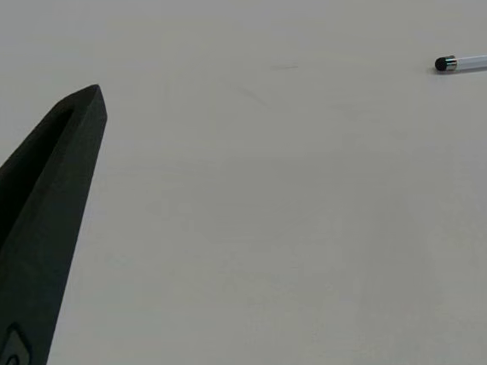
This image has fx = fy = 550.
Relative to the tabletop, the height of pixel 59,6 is 0.0 cm.
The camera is 19.1 cm above the tabletop.
